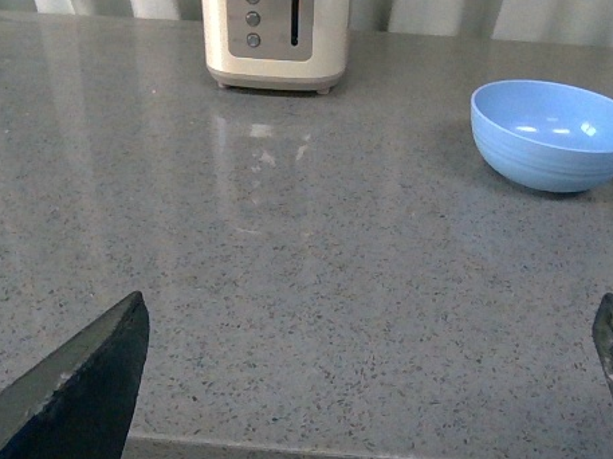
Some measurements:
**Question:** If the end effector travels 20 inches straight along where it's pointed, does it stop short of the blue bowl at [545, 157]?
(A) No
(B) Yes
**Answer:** A

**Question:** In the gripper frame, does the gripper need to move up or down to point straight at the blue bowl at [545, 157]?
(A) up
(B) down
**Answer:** B

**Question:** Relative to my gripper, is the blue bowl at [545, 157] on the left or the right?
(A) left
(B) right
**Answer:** B

